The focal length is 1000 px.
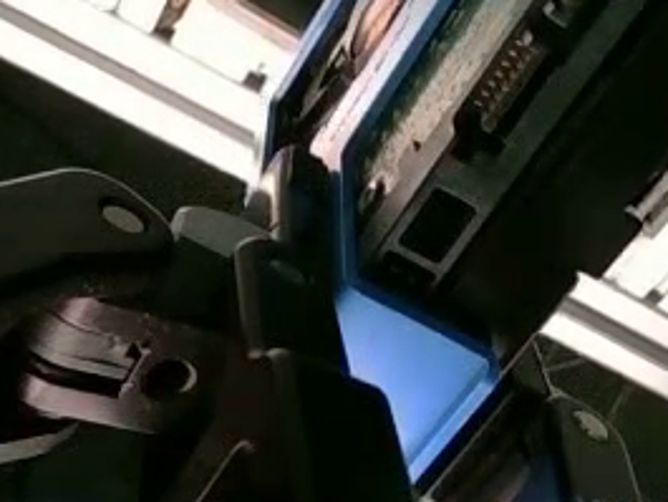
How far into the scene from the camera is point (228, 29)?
39.1cm

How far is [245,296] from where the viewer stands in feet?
0.36

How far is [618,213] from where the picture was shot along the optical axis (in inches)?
5.04

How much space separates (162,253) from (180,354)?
1.2 centimetres

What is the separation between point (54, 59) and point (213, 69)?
62mm

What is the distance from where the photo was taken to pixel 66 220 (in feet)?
0.34

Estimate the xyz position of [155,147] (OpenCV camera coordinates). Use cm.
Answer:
(-23.4, -13.3, 130.9)

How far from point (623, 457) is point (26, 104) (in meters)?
1.25

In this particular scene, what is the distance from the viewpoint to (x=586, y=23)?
0.396 ft

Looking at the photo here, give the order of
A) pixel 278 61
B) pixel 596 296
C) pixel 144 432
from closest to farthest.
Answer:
1. pixel 144 432
2. pixel 278 61
3. pixel 596 296

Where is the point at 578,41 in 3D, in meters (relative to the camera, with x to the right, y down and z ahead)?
(0.029, -0.025, 0.122)

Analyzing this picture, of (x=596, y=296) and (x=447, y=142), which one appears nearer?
(x=447, y=142)

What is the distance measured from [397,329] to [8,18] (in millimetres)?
307

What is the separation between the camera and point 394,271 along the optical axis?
13.4cm

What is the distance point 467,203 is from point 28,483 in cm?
153.0

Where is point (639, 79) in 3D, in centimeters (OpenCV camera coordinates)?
(3.6, -2.0, 12.1)

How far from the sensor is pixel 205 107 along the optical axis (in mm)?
407

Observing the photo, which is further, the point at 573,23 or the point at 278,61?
the point at 278,61

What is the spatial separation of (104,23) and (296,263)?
295 mm

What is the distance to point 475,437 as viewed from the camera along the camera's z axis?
0.14m

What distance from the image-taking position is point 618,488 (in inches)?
4.65

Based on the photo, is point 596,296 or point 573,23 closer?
point 573,23

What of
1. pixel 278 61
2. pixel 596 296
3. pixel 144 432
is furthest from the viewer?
pixel 596 296
